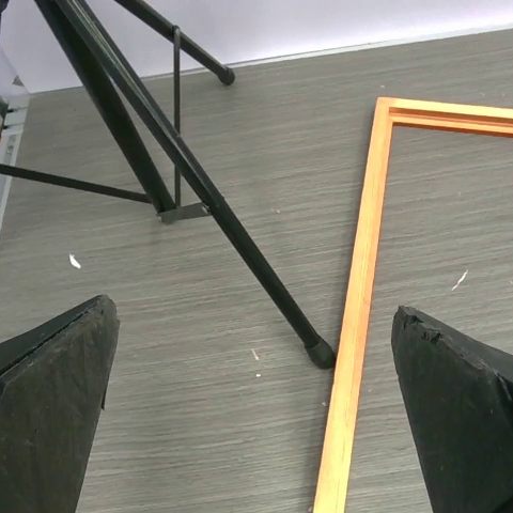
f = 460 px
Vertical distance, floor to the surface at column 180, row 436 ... 0.000m.
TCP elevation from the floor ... 0.226m.
